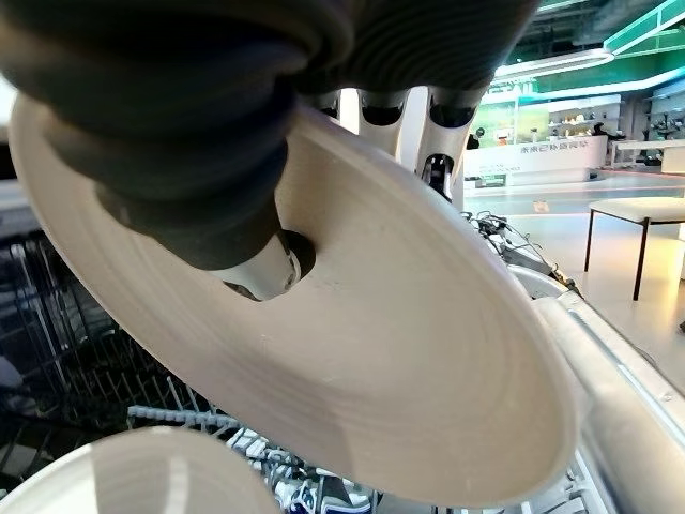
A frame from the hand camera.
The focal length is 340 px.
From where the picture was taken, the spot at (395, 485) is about 16.3 cm away.
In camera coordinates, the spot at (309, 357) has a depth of 18.4 cm.
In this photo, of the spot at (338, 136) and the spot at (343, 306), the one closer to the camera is the spot at (338, 136).
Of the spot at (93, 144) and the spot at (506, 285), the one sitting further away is the spot at (506, 285).
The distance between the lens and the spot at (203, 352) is 20.1 cm.
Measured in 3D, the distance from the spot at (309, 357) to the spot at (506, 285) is 12.4 cm.
